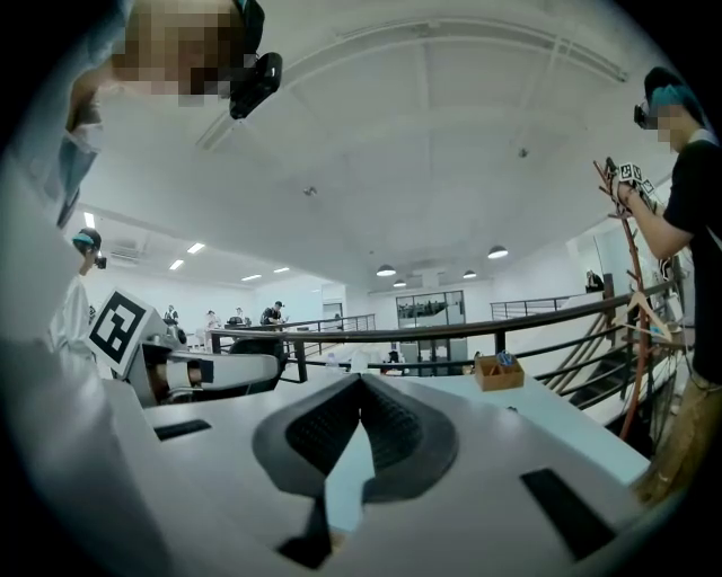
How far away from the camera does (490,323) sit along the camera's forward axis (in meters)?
0.894

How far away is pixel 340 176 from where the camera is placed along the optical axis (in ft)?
8.474

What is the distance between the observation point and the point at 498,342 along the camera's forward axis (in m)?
0.854

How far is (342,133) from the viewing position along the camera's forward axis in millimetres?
1893

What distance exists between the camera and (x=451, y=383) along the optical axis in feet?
2.488

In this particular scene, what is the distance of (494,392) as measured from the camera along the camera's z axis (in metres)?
0.563
